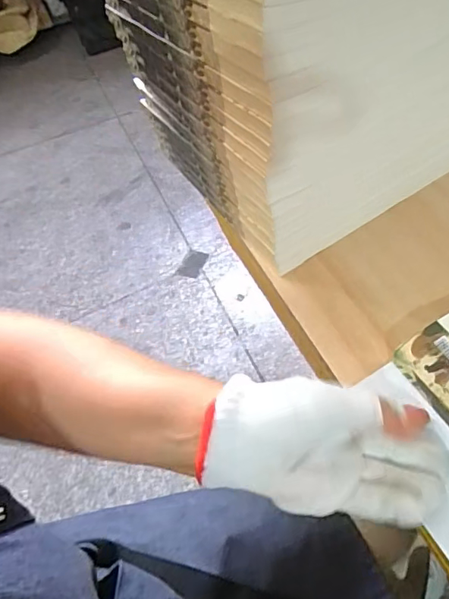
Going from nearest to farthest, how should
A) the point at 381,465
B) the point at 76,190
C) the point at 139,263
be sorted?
the point at 381,465
the point at 139,263
the point at 76,190

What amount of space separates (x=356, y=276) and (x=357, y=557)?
0.258 meters

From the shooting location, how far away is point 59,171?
2018 mm

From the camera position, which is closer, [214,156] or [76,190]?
[214,156]

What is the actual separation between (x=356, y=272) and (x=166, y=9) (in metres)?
0.288

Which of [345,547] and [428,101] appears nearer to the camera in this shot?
[428,101]

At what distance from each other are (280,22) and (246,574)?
46.4cm

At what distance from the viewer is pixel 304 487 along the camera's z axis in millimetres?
323

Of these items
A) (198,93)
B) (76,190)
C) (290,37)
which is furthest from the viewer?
(76,190)

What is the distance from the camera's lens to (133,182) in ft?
5.987

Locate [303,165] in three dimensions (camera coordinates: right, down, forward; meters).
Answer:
(0.066, -0.112, 0.398)

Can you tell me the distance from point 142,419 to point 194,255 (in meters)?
1.305

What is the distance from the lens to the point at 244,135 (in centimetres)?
38.5

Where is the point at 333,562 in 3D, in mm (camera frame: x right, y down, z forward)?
(105, 238, 491)

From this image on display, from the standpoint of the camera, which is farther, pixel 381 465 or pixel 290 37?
pixel 381 465

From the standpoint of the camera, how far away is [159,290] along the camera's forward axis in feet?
5.207

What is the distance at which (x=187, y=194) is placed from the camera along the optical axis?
5.768ft

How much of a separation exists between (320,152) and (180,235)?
128.0 centimetres

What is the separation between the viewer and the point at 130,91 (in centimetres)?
211.3

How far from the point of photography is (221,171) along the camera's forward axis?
0.475 meters

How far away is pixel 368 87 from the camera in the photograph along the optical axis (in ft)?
1.186

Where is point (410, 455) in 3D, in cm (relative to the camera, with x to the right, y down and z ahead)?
(13.3, 10.9, 35.7)

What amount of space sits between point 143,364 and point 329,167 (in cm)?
22.1
